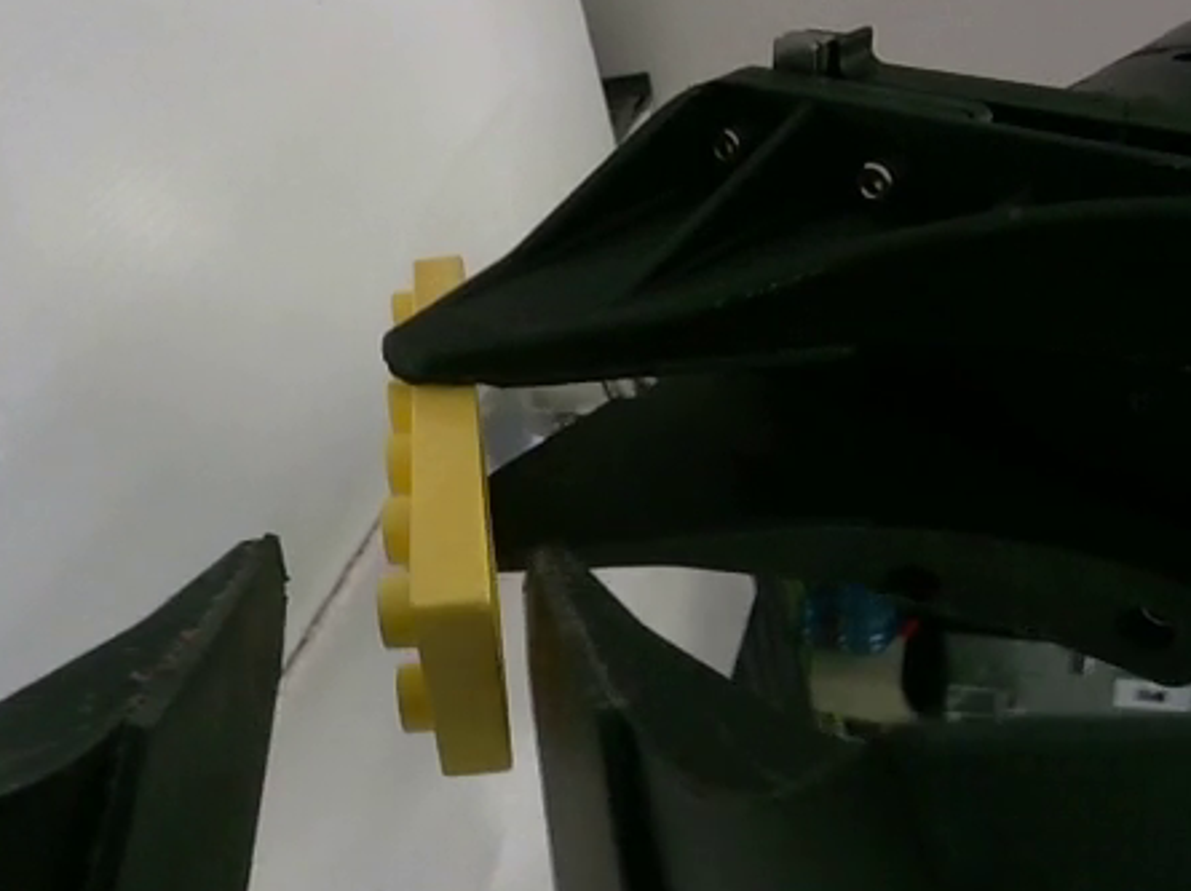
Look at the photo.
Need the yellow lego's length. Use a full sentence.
A ruler laid along the yellow lego would read about 5.7 cm.

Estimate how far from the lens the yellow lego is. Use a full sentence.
By my estimate, the yellow lego is 12.5 cm from the camera.

